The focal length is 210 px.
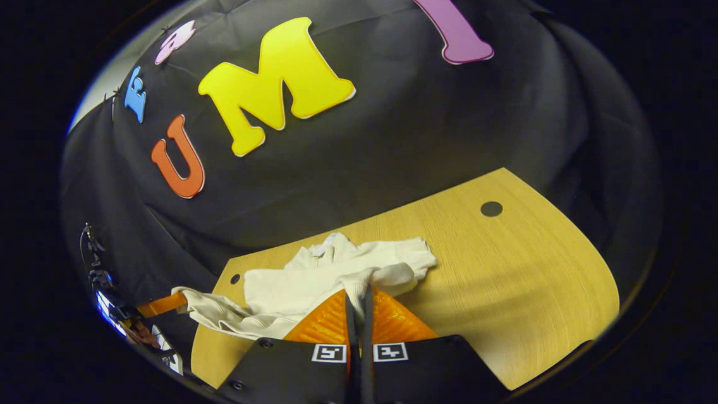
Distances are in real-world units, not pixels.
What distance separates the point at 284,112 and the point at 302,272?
438 mm

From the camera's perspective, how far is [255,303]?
0.41 meters

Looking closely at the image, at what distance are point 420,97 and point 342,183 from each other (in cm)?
30.6

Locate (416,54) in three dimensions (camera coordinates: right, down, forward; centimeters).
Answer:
(12.3, -35.7, 30.8)

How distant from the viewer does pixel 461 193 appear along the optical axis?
1.636ft

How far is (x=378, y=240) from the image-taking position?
494 mm

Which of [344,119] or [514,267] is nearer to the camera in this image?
[514,267]

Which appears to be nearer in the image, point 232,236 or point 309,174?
point 309,174

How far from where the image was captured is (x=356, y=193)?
537 mm

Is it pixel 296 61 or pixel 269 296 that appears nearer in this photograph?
pixel 296 61

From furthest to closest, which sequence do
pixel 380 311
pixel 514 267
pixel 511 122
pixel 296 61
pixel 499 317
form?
pixel 511 122
pixel 296 61
pixel 514 267
pixel 499 317
pixel 380 311

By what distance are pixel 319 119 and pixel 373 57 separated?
0.20 metres

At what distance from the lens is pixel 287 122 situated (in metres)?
0.41

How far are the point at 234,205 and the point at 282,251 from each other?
9.43 inches

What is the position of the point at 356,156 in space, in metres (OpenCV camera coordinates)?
(-0.007, -0.122, 0.468)

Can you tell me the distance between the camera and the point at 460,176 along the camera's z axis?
505 mm

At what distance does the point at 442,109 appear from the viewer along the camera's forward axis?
38.8 centimetres

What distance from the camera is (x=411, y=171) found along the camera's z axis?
493 mm

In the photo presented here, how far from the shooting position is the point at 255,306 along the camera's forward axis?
398 mm

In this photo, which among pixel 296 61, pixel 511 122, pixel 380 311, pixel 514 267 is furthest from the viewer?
pixel 511 122

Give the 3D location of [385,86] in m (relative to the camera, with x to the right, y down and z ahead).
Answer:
(0.055, -0.275, 0.363)

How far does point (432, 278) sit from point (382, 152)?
329mm

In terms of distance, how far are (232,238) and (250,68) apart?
2.143 ft
